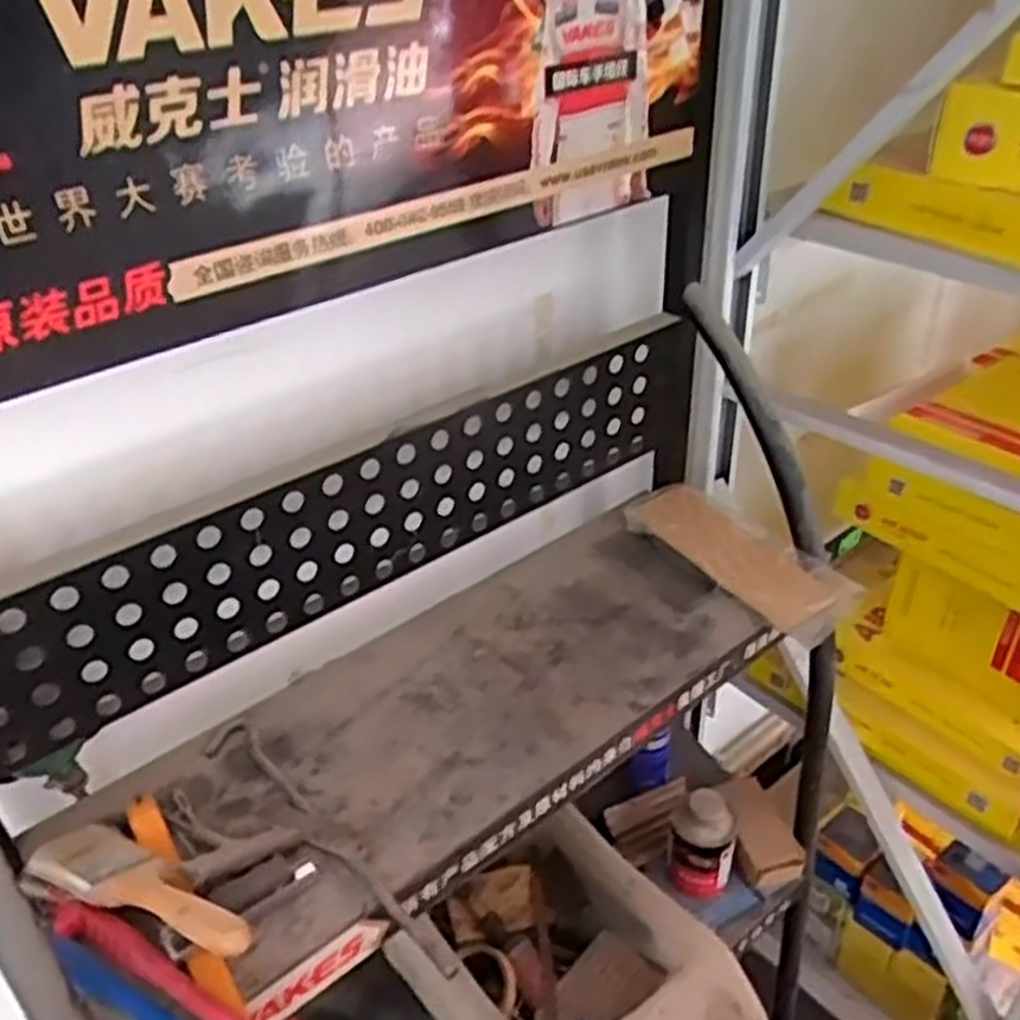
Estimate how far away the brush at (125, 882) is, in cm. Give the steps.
Opposite edges: (42, 844), (251, 945)
Actual size parallel to the image plane: about 14.3 cm
Size in the image = sqrt((251 - 42)^2 + (945 - 844)^2) = 232 px
Focal length: about 920 px
Distance from the camera = focal length * actual size / size in the image = 920 * 14.3 / 232 = 56.7 cm
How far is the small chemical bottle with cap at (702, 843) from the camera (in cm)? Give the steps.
Opposite edges: (708, 787), (696, 898)
Actual size parallel to the image plane: about 11.3 cm
Size in the image = sqrt((708 - 696)^2 + (898 - 787)^2) = 112 px
Distance from the camera = focal length * actual size / size in the image = 920 * 11.3 / 112 = 92.8 cm
